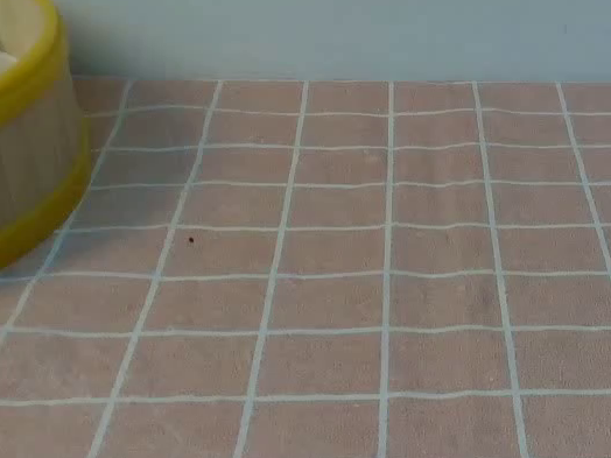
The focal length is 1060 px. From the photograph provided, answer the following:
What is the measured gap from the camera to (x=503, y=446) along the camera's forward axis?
34.6cm

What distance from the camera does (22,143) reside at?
46.6 centimetres

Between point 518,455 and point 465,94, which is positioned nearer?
point 518,455

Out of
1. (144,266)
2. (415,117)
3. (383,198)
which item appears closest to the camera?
(144,266)

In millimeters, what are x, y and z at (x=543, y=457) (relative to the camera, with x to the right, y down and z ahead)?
(78, 76, 340)

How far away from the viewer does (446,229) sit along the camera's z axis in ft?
1.550

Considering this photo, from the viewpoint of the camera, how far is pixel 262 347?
0.405 m

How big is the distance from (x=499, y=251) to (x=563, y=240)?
0.097 feet

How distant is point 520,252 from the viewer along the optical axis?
0.451 metres

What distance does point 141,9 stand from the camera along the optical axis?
2.020 feet

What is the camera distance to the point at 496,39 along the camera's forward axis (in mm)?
600

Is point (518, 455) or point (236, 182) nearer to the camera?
point (518, 455)

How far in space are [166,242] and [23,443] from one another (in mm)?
129

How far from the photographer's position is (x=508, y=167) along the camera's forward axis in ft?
1.701

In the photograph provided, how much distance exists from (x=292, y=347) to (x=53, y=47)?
184 millimetres

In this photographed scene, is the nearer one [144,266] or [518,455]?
[518,455]

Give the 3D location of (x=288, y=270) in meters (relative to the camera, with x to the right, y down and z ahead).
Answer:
(-0.007, 0.018, 0.450)

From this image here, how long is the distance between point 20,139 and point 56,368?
0.111 meters

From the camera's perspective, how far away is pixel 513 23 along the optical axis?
0.594m

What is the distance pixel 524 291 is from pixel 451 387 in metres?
0.069

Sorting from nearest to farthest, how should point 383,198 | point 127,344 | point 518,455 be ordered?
1. point 518,455
2. point 127,344
3. point 383,198

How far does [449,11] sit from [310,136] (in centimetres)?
11.3

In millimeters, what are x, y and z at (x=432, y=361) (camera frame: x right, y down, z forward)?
(47, 49, 389)
